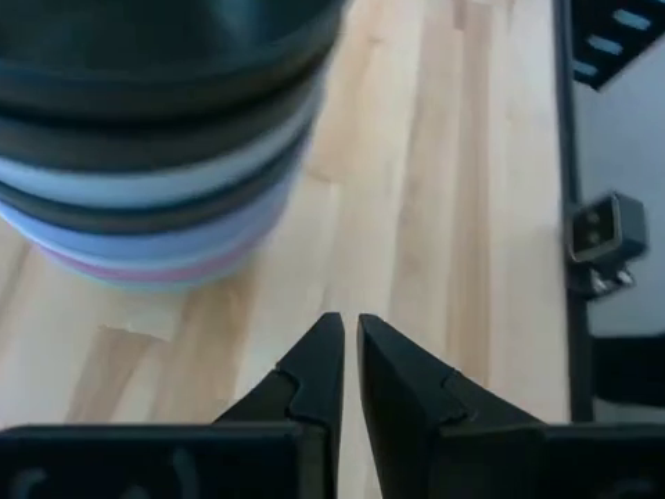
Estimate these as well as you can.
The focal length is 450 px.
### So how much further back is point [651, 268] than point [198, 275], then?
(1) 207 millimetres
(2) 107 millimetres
(1) 207 millimetres

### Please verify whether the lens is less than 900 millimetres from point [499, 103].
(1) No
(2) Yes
(2) Yes

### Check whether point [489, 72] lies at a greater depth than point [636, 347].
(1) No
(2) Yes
(2) Yes

